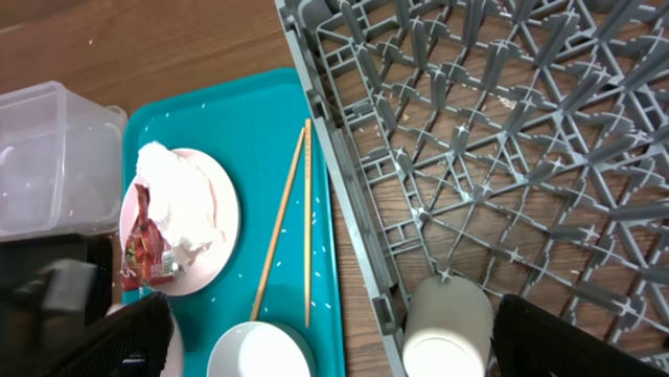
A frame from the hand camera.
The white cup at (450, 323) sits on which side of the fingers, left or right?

right

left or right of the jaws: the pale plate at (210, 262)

left

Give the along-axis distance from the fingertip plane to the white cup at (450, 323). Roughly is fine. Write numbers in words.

four inches

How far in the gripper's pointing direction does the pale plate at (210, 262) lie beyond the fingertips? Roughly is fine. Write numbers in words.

eleven inches

